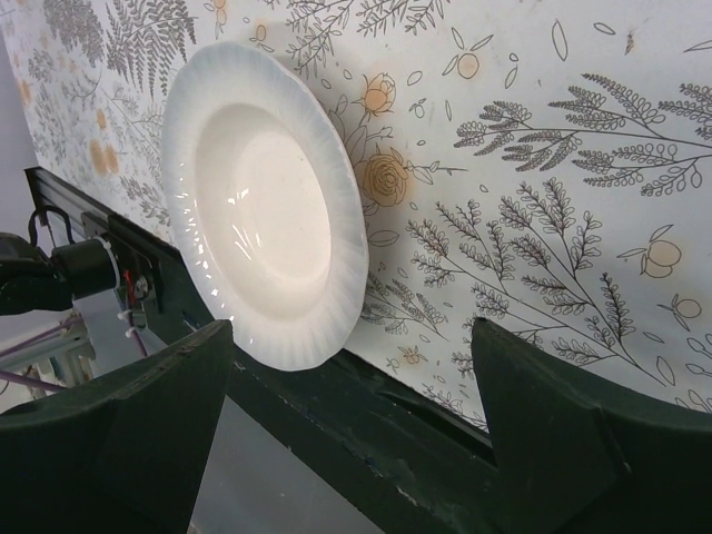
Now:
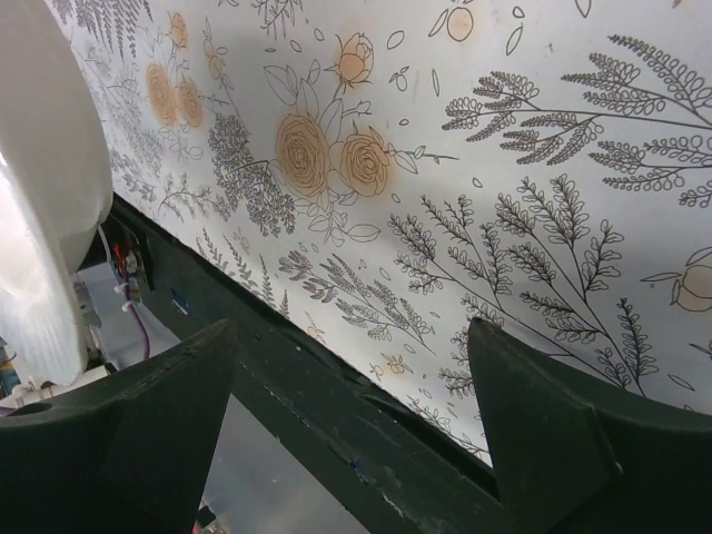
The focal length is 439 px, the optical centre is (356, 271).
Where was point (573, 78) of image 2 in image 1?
[557, 104]
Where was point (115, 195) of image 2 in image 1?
[129, 222]
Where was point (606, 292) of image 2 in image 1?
[591, 269]
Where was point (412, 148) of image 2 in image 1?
[428, 163]
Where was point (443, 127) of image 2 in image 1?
[454, 145]
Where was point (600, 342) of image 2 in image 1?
[588, 311]
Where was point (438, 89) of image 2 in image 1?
[451, 115]
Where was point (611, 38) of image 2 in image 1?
[583, 75]
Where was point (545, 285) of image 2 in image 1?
[542, 268]
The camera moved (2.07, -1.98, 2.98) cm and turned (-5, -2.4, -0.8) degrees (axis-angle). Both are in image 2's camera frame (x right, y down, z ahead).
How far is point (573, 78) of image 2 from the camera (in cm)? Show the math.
Match in image 1: (557, 104)
Lens distortion: small
With the camera's turn undone = (557, 104) rotated by (5, 2.4, 0.8) degrees = (591, 58)
Disparity in y = 58 - 78 = -20 px
Pixels from centre = 58 - 271 = -213 px
Depth = (focal length * move down - pixels from centre * move ahead) / disparity = (439 * (-1.98) - (-213) * 2.98) / (-20) = (-869.22 - (-634.74)) / (-20) = -234.48 / (-20) = 11.7 cm
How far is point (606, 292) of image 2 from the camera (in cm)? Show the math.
Match in image 1: (591, 269)
Lens distortion: small
With the camera's turn undone = (591, 269) rotated by (5, 2.4, 0.8) degrees = (616, 234)
Disparity in y = 234 - 292 = -58 px
Pixels from centre = 234 - 271 = -37 px
Depth = (focal length * move down - pixels from centre * move ahead) / disparity = (439 * (-1.98) - (-37) * 2.98) / (-58) = (-869.22 - (-110.26)) / (-58) = -758.96 / (-58) = 13.1 cm
